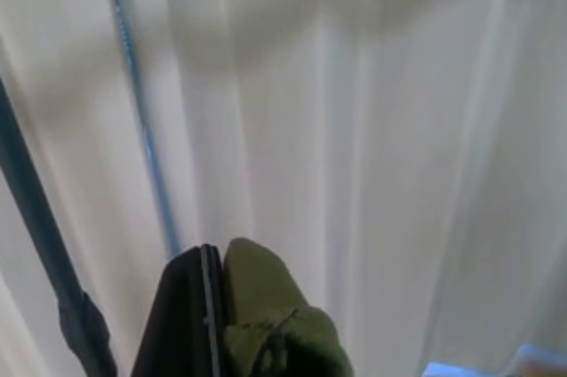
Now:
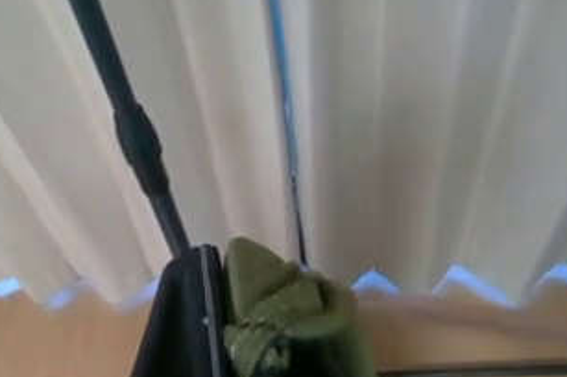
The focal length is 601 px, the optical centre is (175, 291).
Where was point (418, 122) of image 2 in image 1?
[299, 265]
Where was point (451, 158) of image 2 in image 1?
[332, 290]
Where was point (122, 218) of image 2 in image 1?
out of view
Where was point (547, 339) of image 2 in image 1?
out of view
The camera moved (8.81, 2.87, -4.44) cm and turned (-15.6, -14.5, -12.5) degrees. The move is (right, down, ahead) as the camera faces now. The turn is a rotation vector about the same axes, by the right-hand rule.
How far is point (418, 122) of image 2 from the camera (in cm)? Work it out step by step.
In image 1: (299, 265)
Lens distortion: small
Without the rotation = (299, 265) rotated by (15.6, 14.5, 12.5) degrees = (503, 135)
Parallax in x = 503 - 418 = 85 px
Pixels from centre = 503 - 175 = 328 px
Depth = (focal length · move right - pixels from centre · move ahead) / parallax = (601 · 8.81 - 328 · (-4.44)) / 85 = (5294.81 - (-1456.32)) / 85 = 6751.13 / 85 = 79.4 cm
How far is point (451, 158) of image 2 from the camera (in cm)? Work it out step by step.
In image 1: (332, 290)
Lens distortion: small
Without the rotation = (332, 290) rotated by (15.6, 14.5, 12.5) degrees = (533, 171)
Parallax in x = 533 - 451 = 82 px
Pixels from centre = 533 - 175 = 358 px
Depth = (focal length · move right - pixels from centre · move ahead) / parallax = (601 · 8.81 - 358 · (-4.44)) / 82 = (5294.81 - (-1589.52)) / 82 = 6884.33 / 82 = 84.0 cm
